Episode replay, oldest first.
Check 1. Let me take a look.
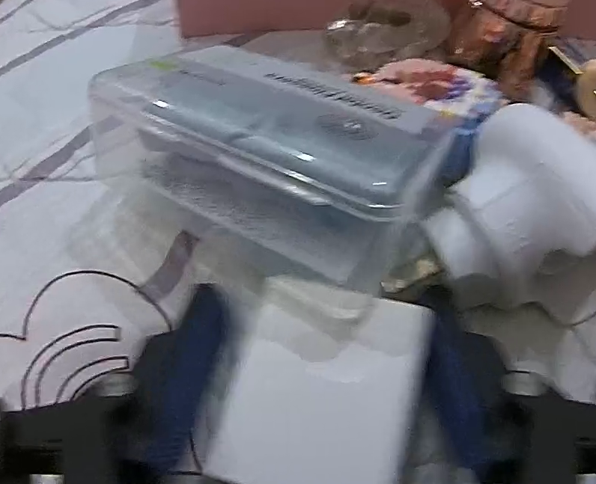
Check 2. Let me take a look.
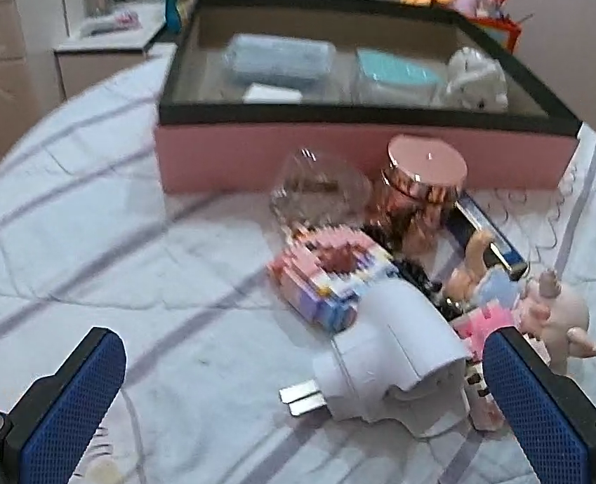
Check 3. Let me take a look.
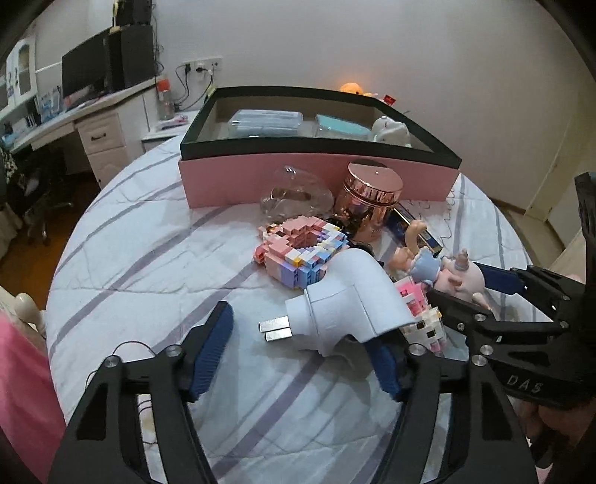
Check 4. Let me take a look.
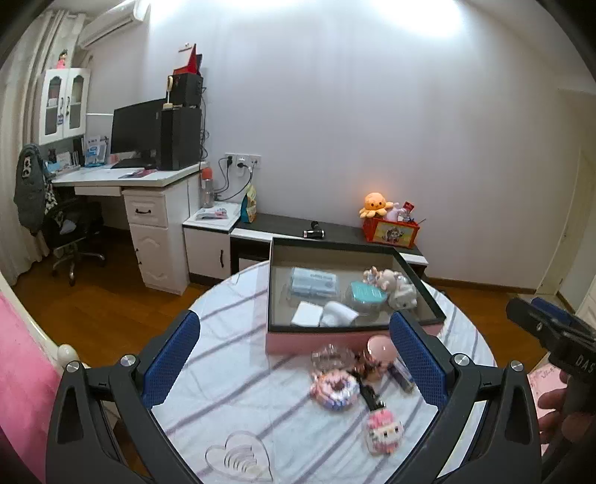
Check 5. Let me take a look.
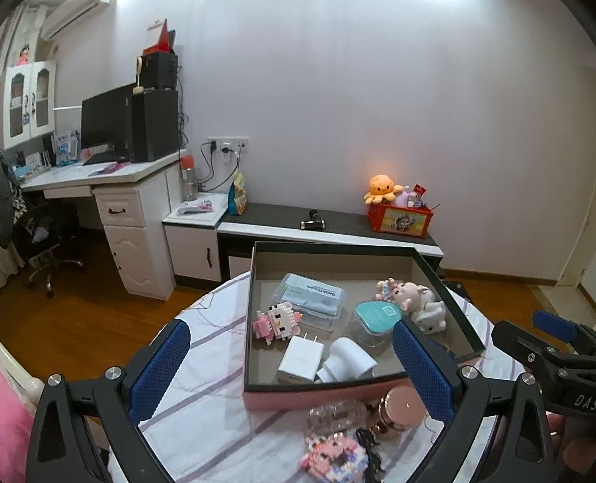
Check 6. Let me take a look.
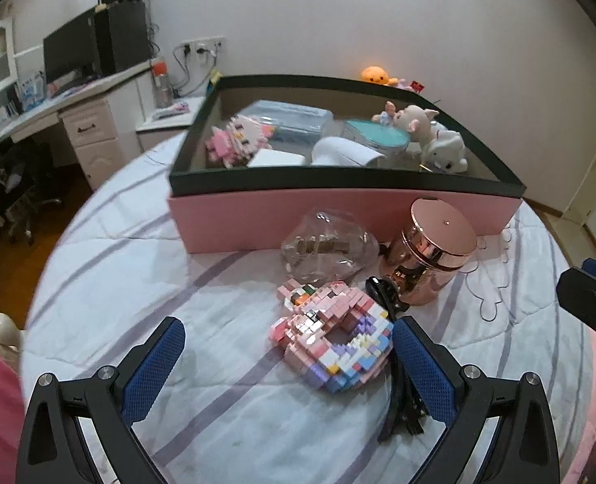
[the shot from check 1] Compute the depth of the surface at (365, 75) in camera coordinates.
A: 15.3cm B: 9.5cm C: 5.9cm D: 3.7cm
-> A: 15.3cm
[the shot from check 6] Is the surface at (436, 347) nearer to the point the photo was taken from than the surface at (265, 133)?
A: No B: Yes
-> B: Yes
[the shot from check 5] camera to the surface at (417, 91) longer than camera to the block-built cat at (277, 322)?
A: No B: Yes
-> B: Yes
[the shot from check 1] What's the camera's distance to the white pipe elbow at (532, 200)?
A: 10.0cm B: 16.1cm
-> A: 10.0cm
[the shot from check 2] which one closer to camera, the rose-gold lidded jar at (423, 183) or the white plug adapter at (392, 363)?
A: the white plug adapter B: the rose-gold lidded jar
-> A: the white plug adapter
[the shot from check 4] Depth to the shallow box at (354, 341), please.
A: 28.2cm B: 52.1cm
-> A: 28.2cm
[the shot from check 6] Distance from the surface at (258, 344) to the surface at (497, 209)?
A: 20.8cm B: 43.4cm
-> A: 20.8cm
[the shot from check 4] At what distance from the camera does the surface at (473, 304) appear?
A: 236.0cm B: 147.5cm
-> B: 147.5cm
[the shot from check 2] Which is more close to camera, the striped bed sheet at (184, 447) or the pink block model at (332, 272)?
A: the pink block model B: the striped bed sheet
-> B: the striped bed sheet
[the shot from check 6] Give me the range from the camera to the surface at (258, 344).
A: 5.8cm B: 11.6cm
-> B: 11.6cm
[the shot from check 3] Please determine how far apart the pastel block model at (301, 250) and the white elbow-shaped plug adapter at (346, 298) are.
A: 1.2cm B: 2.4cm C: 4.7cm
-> C: 4.7cm
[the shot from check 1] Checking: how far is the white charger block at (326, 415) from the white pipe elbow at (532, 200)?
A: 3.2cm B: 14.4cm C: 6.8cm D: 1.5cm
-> C: 6.8cm
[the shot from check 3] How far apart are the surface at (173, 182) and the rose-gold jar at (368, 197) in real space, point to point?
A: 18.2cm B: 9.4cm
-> A: 18.2cm
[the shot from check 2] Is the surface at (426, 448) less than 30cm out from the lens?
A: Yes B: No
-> A: Yes
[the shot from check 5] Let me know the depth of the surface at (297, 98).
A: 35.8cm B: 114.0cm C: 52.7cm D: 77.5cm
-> B: 114.0cm
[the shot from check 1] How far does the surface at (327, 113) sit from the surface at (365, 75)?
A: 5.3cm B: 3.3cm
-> A: 5.3cm
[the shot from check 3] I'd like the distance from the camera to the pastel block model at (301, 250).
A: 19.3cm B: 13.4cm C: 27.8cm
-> B: 13.4cm
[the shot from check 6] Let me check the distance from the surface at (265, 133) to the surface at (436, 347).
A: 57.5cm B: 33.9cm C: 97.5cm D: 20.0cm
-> D: 20.0cm
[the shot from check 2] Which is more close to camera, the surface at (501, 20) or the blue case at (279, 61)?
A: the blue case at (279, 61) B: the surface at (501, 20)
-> A: the blue case at (279, 61)
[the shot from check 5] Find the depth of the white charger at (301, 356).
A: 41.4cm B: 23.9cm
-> B: 23.9cm
